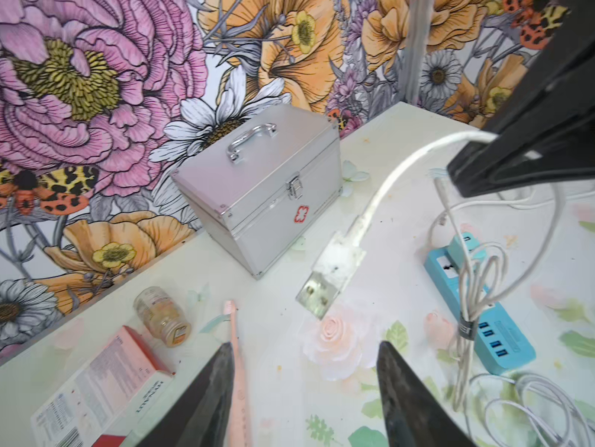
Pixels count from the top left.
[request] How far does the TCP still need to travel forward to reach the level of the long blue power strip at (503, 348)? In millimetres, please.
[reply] Around 139 millimetres to go.
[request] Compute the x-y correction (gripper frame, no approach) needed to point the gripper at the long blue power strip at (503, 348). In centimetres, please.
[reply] To center the long blue power strip at (503, 348) on the tool axis, the gripper moves 23.5 centimetres right and 18.1 centimetres down.
